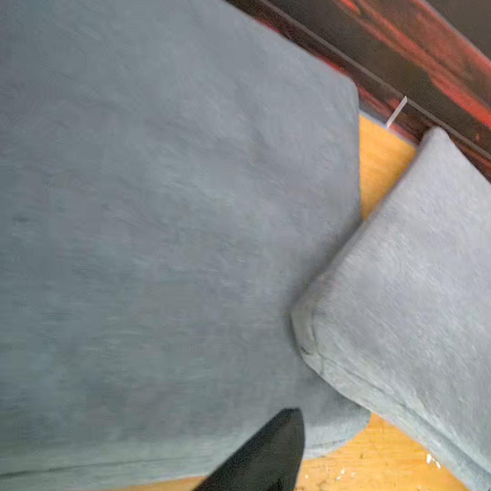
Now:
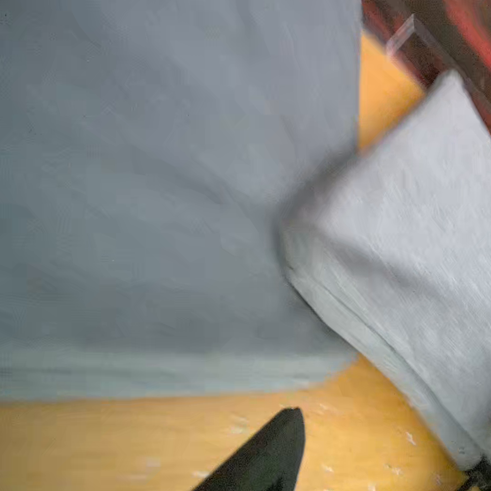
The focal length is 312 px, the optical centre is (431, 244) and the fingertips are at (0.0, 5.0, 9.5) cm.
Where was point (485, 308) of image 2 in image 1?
out of view
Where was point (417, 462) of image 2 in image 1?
out of view
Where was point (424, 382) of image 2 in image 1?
[439, 431]
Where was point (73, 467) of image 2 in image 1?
out of view
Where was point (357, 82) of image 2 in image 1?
[357, 163]
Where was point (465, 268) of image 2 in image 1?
[469, 312]
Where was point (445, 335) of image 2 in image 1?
[455, 382]
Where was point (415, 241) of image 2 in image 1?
[414, 297]
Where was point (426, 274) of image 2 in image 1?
[428, 327]
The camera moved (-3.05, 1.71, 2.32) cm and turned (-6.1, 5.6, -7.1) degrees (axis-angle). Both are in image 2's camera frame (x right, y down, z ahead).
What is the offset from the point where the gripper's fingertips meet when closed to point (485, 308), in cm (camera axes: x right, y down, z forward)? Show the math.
Match in image 1: out of view, so can't triangulate
Depth ≈ 29.2 cm
Right of the camera ≈ 5.0 cm
Down from the camera ≈ 5.6 cm
From the fingertips = (right, down, depth) − fingertips = (5.0, 5.6, 29.2) − (0.0, 5.0, 9.5) = (5.0, 0.6, 19.7) cm
Would closing now pinch that exact spot? no
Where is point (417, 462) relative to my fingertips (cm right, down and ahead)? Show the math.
Match in image 1: out of view, so can't triangulate
Depth ≈ 24.9 cm
Right of the camera ≈ -1.2 cm
Down from the camera ≈ 16.4 cm
From the fingertips = (right, down, depth) − fingertips = (-1.2, 16.4, 24.9) − (0.0, 5.0, 9.5) = (-1.2, 11.4, 15.4) cm
Would closing now pinch that exact spot? no
